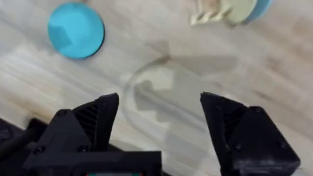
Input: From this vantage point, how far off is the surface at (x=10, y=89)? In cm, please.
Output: ~40 cm
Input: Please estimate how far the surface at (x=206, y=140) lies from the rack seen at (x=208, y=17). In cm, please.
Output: ~27 cm
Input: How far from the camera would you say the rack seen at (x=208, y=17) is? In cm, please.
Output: ~36 cm
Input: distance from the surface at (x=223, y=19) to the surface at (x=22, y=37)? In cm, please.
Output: ~43 cm
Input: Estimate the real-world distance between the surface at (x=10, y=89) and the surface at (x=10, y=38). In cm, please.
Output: ~11 cm
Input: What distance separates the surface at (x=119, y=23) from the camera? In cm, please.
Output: ~38 cm
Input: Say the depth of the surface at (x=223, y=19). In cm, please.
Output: ~38 cm
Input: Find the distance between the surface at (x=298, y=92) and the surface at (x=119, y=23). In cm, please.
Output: ~43 cm
